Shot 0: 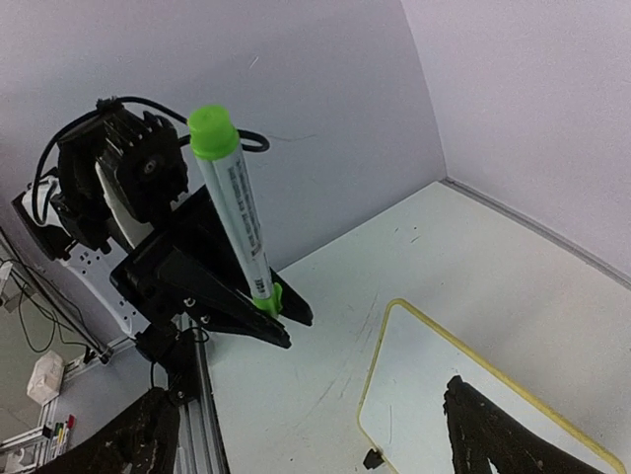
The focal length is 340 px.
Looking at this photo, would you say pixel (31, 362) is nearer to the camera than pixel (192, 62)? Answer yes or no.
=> no
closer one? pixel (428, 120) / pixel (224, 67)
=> pixel (224, 67)
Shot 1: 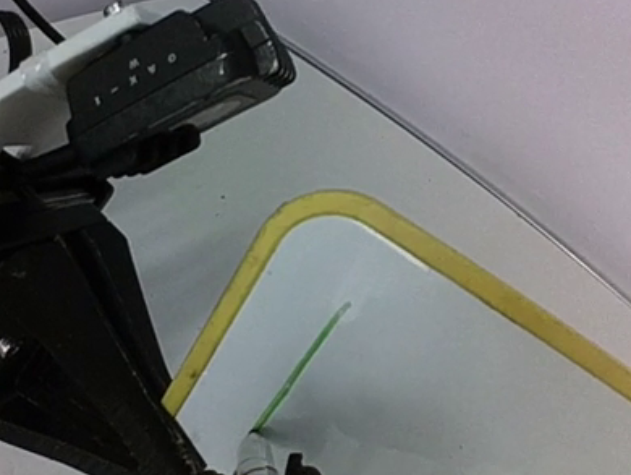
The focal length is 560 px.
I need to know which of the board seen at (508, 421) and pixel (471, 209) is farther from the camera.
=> pixel (471, 209)
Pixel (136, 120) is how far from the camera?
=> ~0.118 metres
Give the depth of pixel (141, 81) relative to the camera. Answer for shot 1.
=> ~0.117 metres
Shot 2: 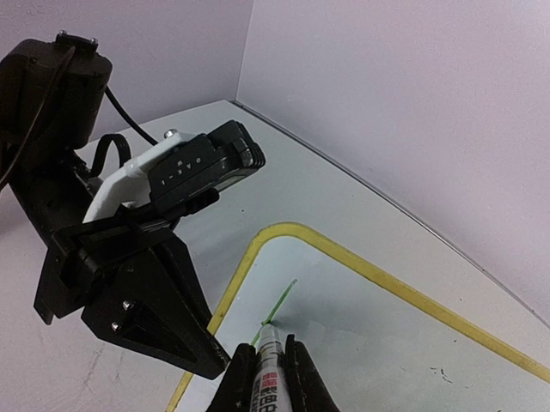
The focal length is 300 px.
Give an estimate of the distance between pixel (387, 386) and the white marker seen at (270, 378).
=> ~0.089 metres
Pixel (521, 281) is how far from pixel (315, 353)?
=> ~0.544 metres
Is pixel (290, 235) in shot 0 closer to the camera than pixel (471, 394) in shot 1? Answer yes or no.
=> no
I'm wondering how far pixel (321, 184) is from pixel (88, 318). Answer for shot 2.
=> ~0.431 metres
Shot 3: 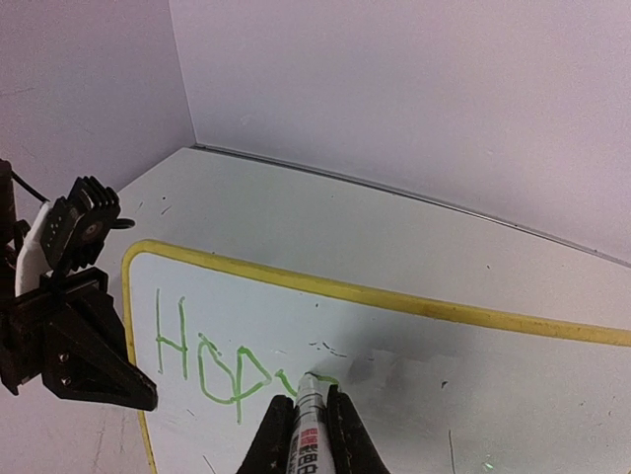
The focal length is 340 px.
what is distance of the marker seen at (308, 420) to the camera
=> ~0.077 metres
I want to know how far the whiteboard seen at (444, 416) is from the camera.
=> ~0.122 metres
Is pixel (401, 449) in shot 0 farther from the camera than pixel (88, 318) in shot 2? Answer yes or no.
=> yes
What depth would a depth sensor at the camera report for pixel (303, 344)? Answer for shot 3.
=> ~0.135 metres
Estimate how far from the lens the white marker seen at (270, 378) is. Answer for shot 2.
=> ~0.068 metres
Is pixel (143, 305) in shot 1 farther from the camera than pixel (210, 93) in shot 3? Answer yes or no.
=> no
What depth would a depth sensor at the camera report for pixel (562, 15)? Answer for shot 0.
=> ~0.325 metres
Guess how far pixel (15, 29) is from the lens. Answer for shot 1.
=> ~0.129 metres
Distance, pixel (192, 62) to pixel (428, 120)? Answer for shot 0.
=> ~0.586 metres
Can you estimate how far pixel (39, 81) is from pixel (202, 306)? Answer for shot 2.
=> ~0.157 metres
